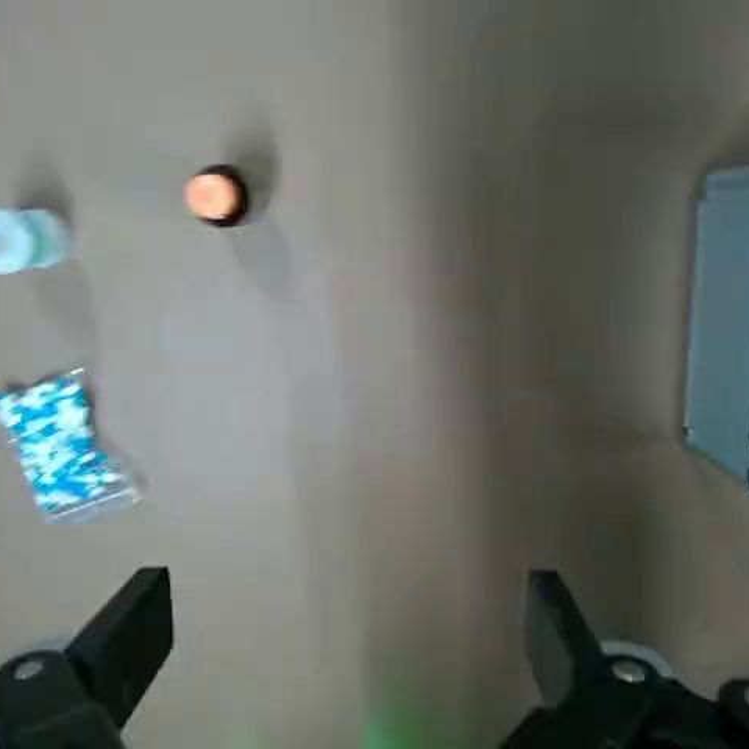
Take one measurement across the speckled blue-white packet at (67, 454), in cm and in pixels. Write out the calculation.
Real span ≈ 13.3 cm
Opposite edges: (35, 384), (93, 512)
Apparent span = √((93 - 35)² + (512 - 384)²) = 141 px
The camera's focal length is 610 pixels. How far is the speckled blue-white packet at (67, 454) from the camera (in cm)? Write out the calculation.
Distance from the camera = focal length · real span / apparent span = 610 · 13.3 / 141 = 57.5 cm
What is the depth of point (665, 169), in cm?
50.7
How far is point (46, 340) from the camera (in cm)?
53.2
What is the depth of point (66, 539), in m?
0.585
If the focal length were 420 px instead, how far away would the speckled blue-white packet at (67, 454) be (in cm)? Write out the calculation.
Distance from the camera = focal length · real span / apparent span = 420 · 13.3 / 141 = 39.6 cm
